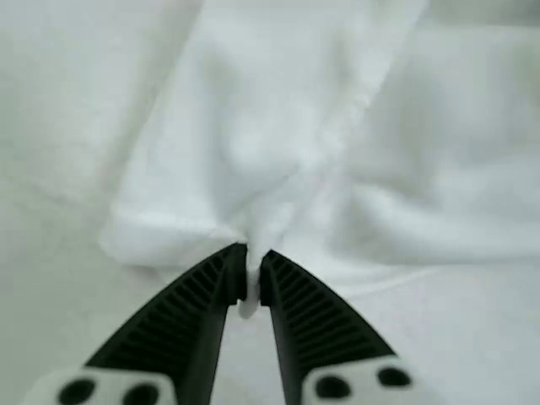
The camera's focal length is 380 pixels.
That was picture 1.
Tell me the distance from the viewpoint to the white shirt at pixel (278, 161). Approximately 14.2 centimeters.
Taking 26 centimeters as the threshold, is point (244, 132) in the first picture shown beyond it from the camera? no
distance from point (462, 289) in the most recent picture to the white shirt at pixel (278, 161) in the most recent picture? It comes to 9.4 centimeters.
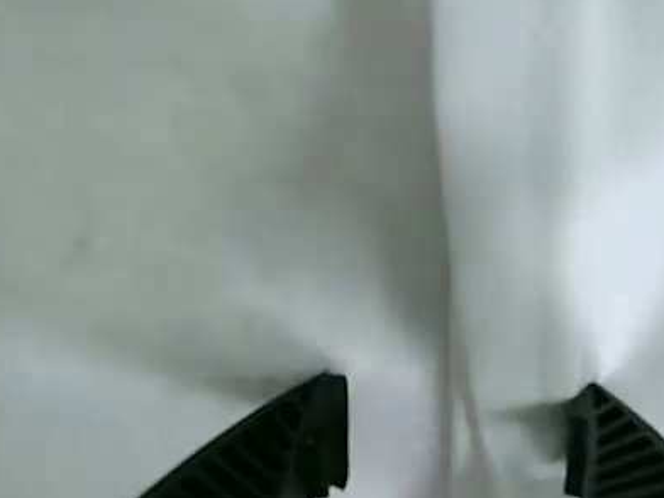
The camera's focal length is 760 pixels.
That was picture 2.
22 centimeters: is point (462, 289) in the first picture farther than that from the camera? no
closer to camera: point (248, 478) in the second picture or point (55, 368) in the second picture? Point (248, 478) in the second picture, by the look of it.
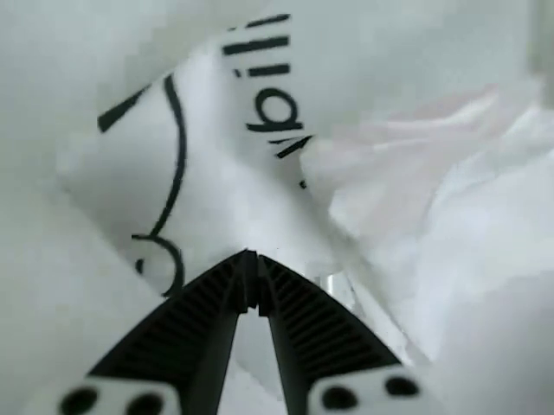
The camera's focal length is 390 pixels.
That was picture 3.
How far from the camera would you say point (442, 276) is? Point (442, 276) sits about 17.1 centimeters away.
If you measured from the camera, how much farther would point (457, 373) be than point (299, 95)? By about 6.6 centimeters.
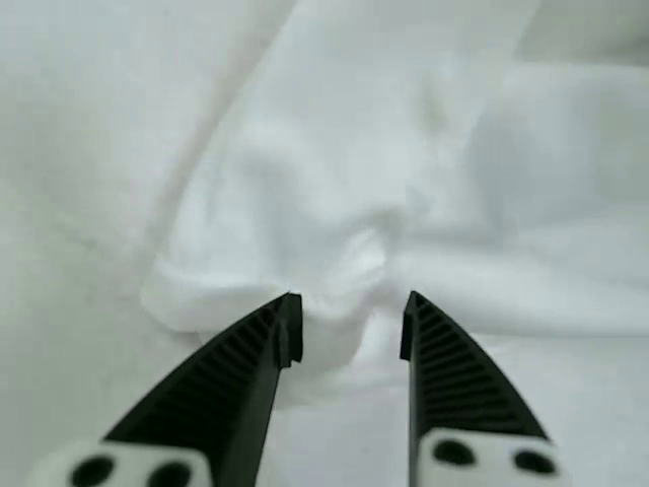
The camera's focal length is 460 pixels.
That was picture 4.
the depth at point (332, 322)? Close to 15.2 centimeters.
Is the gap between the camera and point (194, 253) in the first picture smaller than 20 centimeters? yes
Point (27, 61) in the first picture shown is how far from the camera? Close to 14.2 centimeters.
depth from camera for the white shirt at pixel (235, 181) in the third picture It's 14.8 centimeters away.
